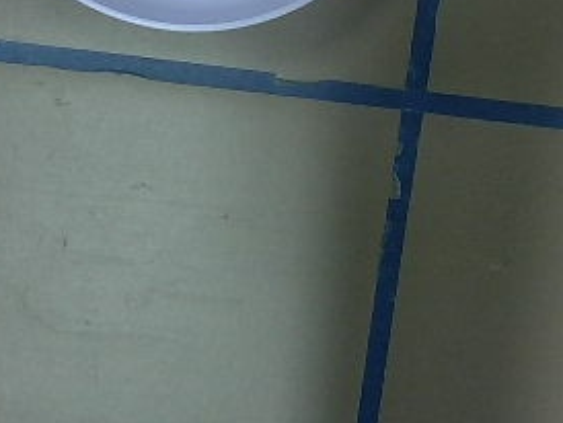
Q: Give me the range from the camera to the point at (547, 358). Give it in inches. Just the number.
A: 18.3
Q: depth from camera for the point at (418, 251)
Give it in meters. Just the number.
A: 0.453
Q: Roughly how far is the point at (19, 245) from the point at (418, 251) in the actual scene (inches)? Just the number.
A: 7.4
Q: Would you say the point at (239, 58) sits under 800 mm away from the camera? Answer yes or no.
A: Yes
